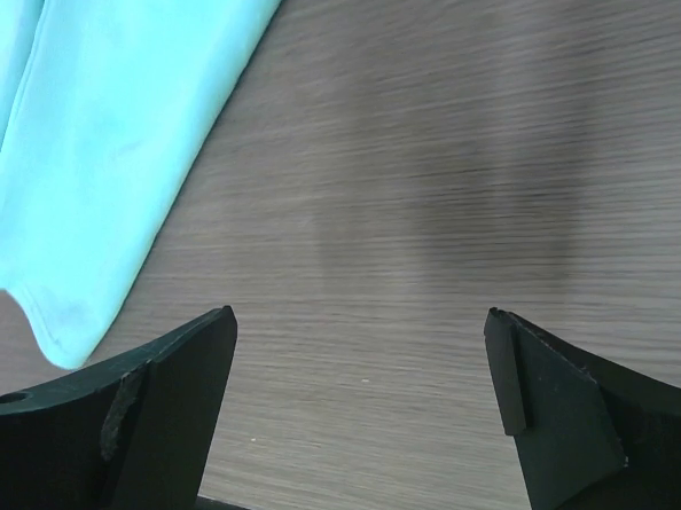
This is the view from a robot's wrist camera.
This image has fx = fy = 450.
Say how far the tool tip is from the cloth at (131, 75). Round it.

roughly 16 cm

